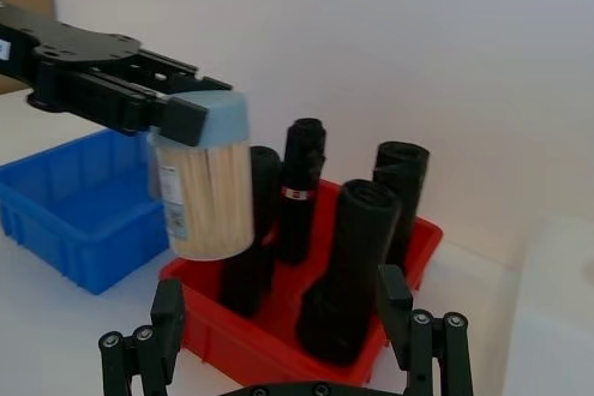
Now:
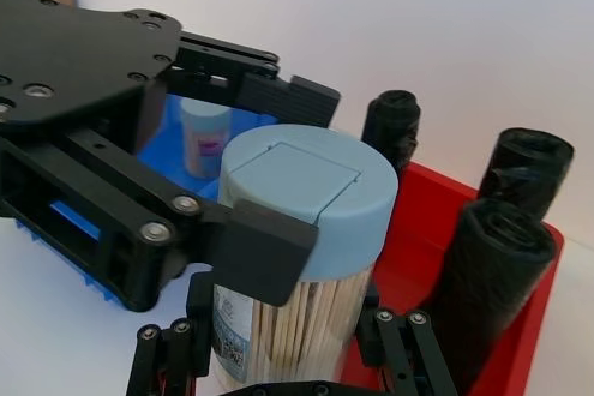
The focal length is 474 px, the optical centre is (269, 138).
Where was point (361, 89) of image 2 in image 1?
hidden
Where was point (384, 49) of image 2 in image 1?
[312, 99]
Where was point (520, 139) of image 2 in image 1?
[393, 148]
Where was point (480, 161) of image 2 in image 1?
hidden
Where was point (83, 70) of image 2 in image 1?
[92, 53]
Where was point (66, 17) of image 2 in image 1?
[81, 33]
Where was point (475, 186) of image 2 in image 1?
hidden
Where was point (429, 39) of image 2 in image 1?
[344, 89]
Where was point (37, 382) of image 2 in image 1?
[19, 344]
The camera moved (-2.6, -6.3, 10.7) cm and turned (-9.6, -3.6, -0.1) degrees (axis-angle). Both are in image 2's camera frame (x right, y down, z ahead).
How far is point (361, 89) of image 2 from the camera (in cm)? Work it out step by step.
In image 1: hidden, so can't triangulate
Estimated depth ≈ 54.6 cm
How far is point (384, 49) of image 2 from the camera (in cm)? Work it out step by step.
In image 1: (312, 99)
Lens distortion: small
Without the rotation = (312, 99) rotated by (9.6, 3.6, 0.1) degrees = (344, 17)
Shift in x = 344 - 384 = -40 px
Pixels from centre = 344 - 269 = 75 px
Depth = (focal length * move right - pixels from centre * move ahead) / shift = (474 * (-2.6) - 75 * 10.7) / (-40) = (-1232.4 - 802.5) / (-40) = -2034.9 / (-40) = 50.9 cm
